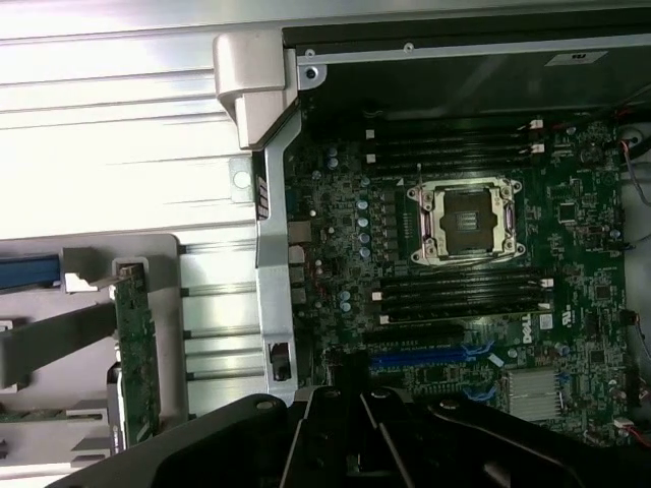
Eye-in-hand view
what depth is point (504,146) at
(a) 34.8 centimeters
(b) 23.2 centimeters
a
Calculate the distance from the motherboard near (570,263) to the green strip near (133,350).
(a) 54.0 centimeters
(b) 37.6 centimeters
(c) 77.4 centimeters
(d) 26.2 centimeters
b
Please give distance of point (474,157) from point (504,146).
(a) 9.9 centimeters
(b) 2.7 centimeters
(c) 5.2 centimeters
b
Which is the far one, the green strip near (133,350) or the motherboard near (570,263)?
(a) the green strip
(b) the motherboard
b
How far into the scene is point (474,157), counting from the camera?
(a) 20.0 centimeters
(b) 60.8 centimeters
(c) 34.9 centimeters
c
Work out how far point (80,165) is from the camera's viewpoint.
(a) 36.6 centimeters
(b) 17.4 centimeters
a
